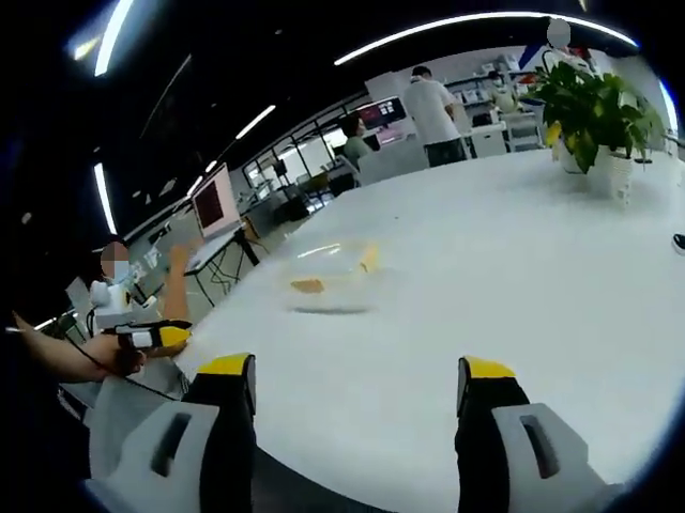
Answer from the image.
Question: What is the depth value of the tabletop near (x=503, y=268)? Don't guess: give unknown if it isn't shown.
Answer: Approx. 284 mm.

